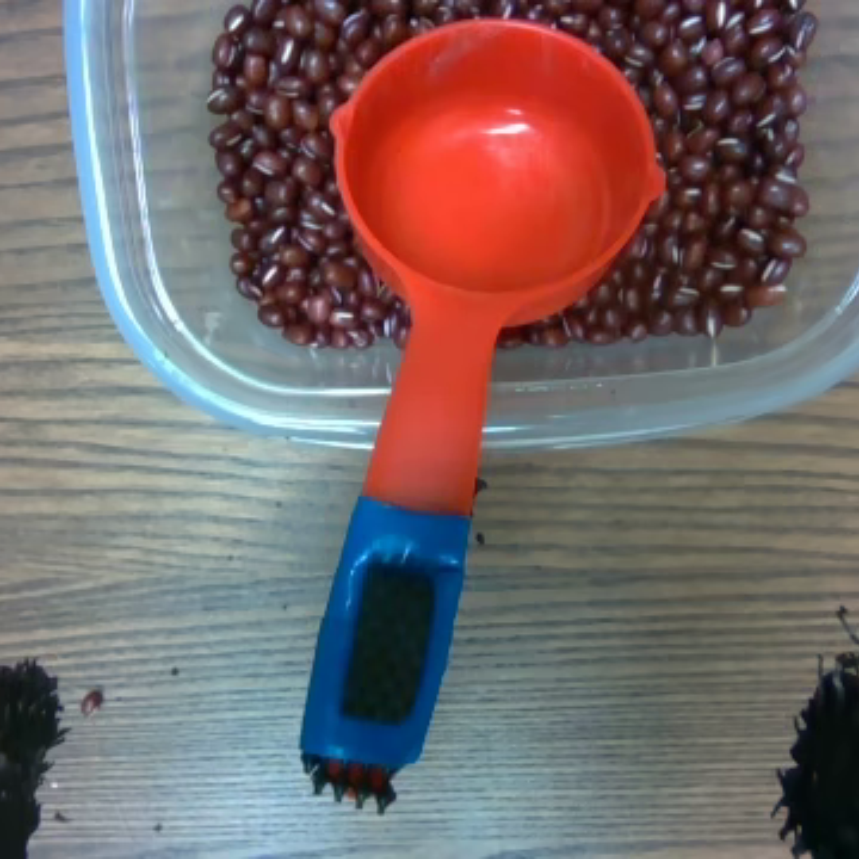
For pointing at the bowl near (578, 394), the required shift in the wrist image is up.
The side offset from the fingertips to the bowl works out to 2.8 centimeters to the right.
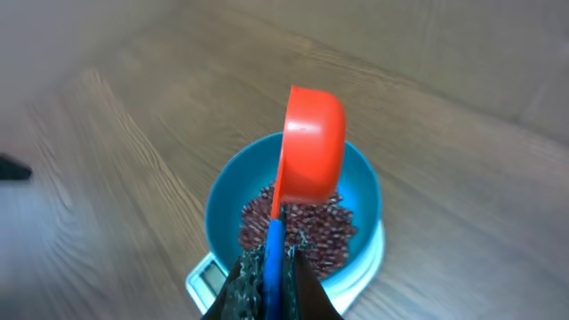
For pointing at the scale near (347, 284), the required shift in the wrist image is down.
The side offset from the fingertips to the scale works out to 6.2 centimeters to the right.
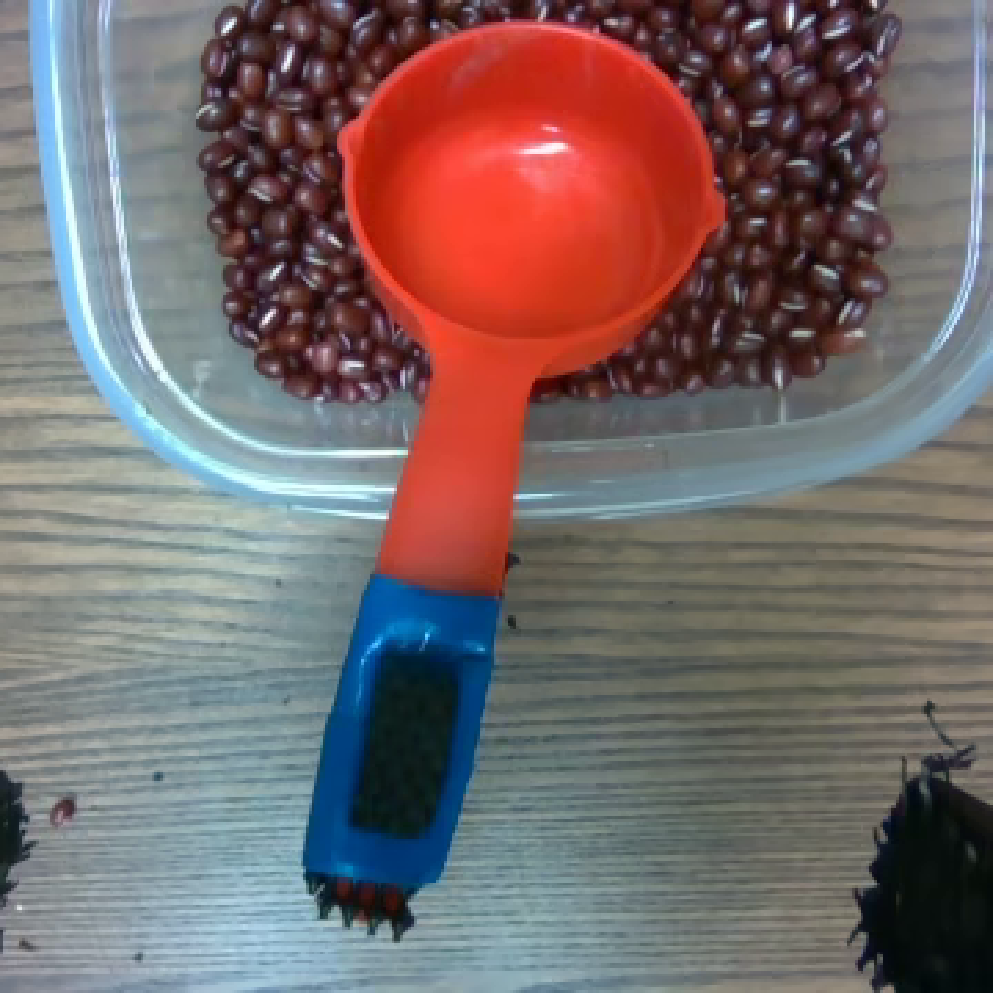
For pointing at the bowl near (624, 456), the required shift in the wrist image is up.
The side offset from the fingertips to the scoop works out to 1.4 centimeters to the right.
